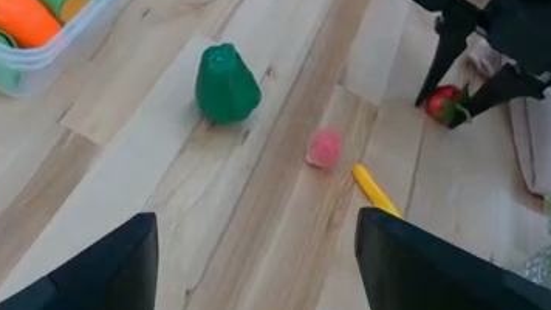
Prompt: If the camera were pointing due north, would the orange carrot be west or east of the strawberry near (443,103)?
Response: west

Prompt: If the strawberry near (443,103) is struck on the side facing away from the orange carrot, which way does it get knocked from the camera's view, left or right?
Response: left

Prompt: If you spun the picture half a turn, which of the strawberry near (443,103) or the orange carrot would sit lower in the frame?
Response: the orange carrot

